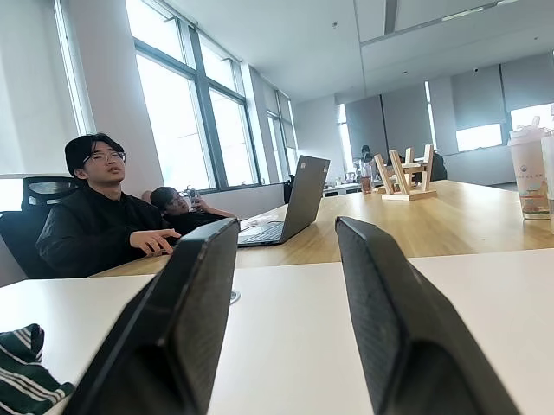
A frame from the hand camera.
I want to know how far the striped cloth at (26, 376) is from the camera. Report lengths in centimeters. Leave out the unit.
23.5
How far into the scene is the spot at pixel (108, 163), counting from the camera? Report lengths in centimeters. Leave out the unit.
106.2
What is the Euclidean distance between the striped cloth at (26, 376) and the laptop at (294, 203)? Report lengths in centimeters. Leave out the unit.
59.9
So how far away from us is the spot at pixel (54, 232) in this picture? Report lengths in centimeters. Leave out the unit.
87.6
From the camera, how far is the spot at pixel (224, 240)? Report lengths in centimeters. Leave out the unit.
8.3
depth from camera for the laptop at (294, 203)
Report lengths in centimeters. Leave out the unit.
73.4
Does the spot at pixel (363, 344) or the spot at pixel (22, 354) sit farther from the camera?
spot at pixel (22, 354)
